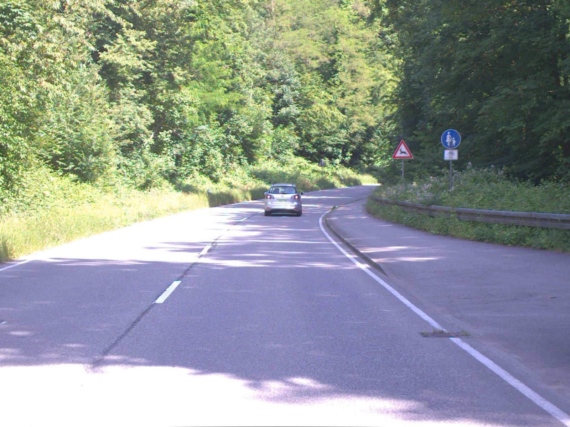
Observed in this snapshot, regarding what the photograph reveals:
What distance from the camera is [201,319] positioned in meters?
14.7

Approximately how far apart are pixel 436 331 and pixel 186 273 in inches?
364

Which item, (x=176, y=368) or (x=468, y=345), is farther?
(x=468, y=345)

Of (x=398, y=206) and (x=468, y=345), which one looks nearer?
(x=468, y=345)

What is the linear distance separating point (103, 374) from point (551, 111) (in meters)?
36.2

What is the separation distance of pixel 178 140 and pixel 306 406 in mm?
65898

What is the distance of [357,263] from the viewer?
25751mm

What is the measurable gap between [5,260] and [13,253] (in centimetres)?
55

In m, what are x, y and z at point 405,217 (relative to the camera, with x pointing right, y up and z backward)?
(4.28, -0.15, -43.50)

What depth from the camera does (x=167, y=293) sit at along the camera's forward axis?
18.2m

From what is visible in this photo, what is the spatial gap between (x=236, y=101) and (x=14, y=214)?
49.0m

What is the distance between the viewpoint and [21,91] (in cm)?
3015

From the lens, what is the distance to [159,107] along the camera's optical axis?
67152 millimetres

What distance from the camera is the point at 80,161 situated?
54.5m

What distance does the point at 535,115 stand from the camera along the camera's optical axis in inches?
1629

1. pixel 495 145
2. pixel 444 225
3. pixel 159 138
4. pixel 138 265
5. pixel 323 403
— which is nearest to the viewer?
pixel 323 403

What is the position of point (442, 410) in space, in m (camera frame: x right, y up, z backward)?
(1.13, -1.40, -8.75)

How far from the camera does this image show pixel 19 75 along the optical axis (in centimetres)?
3184

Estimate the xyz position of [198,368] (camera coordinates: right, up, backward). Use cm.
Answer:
(-75, -134, -1062)

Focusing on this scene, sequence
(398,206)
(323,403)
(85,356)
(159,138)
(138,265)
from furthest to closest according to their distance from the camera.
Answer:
(159,138) > (398,206) > (138,265) > (85,356) > (323,403)

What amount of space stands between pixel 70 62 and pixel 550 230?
14840 millimetres

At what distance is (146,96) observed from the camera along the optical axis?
63822mm

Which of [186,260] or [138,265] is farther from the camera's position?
[186,260]
